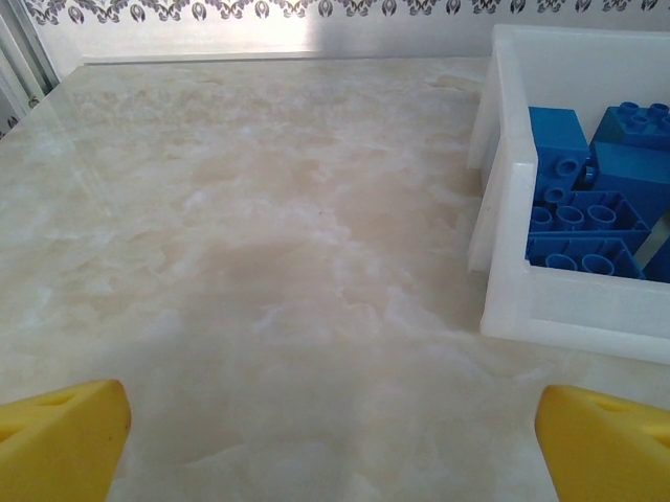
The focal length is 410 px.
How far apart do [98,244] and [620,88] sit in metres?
0.315

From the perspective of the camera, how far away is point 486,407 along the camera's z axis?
0.164 m

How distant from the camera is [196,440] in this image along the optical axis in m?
0.158

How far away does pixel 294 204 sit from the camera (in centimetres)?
25.3

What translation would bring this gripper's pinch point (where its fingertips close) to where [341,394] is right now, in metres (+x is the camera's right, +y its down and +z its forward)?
(0.005, 0.023, 0.075)

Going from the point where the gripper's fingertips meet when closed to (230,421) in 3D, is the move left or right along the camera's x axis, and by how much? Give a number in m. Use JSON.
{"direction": "left", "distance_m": 0.039}

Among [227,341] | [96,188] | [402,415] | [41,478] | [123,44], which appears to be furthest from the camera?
[123,44]

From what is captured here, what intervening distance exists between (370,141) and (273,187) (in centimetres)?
8.4

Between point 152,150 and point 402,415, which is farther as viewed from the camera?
point 152,150

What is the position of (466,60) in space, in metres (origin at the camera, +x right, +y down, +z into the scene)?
(0.133, -0.187, 0.394)

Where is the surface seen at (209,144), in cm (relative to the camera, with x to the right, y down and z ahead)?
(-8.7, -8.1, 30.4)

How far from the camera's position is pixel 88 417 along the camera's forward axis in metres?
0.080

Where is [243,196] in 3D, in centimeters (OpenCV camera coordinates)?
(-5.4, -3.7, 26.1)

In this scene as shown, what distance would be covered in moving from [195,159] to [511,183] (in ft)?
0.718

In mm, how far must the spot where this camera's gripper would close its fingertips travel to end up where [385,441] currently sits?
75

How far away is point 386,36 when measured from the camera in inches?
15.81

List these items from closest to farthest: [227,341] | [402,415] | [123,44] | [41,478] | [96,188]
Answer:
[41,478], [402,415], [227,341], [96,188], [123,44]

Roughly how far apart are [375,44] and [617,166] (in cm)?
27.4

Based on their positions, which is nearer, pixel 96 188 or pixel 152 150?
pixel 96 188

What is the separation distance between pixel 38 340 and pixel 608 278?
0.244 meters

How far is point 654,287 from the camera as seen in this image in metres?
0.146

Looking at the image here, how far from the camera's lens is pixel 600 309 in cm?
14.7

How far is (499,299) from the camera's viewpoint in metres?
0.153

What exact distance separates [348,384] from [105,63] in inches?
16.99

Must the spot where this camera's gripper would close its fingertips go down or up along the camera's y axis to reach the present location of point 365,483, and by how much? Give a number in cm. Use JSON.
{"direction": "down", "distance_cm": 4.8}

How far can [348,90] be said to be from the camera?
0.357 meters

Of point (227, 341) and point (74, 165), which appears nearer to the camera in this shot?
point (227, 341)
